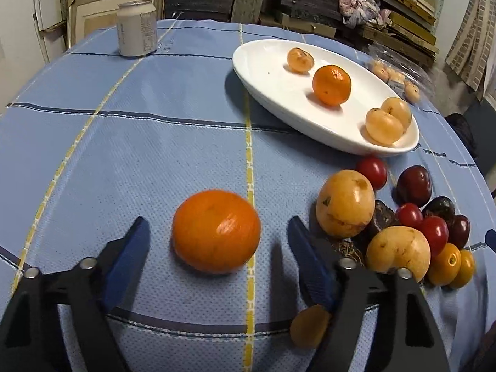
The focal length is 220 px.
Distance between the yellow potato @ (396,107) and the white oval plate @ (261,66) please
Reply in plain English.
roughly 186 millimetres

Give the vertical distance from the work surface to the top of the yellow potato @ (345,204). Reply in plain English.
It reaches 44 millimetres.

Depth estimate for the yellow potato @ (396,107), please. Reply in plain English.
About 191 millimetres.

